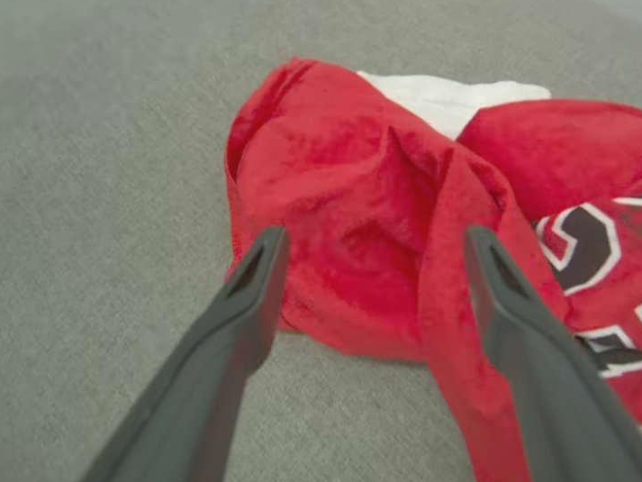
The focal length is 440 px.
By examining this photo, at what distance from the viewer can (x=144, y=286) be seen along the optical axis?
0.228m

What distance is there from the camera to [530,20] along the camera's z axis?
0.303 m

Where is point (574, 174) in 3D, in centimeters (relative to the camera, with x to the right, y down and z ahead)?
(9.8, -2.6, 15.9)

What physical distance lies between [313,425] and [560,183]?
142 millimetres

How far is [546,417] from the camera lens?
6.4 centimetres

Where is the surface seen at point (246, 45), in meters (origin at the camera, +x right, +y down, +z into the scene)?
(-0.050, -0.132, 0.294)

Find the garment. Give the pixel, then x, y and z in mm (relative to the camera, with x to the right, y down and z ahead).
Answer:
(354, 190), at (13, -19, 165)

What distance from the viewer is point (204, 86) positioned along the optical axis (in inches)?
10.99

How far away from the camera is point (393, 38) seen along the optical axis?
0.952 ft

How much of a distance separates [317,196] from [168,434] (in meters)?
0.116

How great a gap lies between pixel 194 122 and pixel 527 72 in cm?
21.5

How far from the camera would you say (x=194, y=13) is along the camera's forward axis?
314 millimetres

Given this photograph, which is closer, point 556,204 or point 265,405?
point 556,204

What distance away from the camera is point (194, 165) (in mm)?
253

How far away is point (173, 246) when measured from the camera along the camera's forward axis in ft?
0.768

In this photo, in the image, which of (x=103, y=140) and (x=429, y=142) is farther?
(x=103, y=140)

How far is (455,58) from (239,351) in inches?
10.40

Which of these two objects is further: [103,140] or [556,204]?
[103,140]
